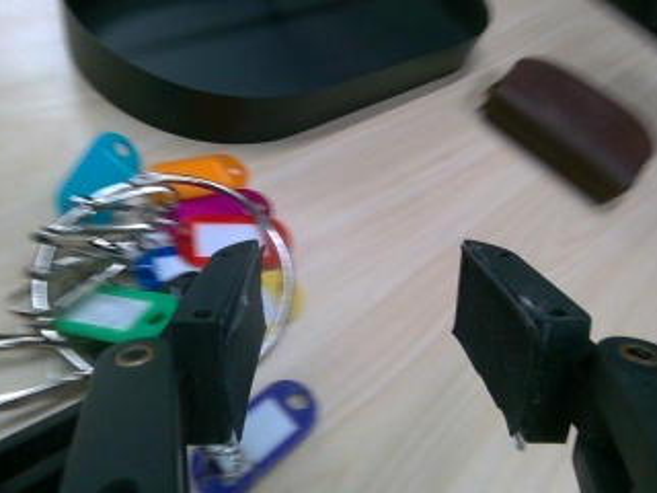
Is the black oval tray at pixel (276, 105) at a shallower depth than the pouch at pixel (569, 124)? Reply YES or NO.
YES

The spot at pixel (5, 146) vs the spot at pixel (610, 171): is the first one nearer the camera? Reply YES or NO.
YES

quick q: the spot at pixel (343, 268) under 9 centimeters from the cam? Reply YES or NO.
NO

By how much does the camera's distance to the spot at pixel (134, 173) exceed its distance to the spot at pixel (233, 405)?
Around 10.6 centimeters

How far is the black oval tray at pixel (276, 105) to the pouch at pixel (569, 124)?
Around 18.7 centimeters

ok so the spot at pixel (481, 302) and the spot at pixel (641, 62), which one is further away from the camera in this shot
The spot at pixel (641, 62)

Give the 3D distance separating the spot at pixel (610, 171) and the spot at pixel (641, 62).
Around 27.0 centimeters

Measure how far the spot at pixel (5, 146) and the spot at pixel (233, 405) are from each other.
Around 16.8 centimeters

